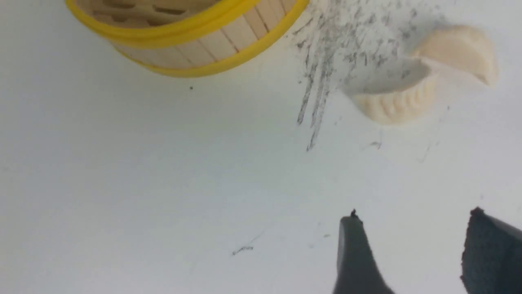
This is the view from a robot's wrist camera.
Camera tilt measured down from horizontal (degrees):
67
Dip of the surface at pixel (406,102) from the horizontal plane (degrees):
58
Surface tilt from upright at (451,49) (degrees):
17
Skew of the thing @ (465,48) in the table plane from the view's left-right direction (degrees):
30
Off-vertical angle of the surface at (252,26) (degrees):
3
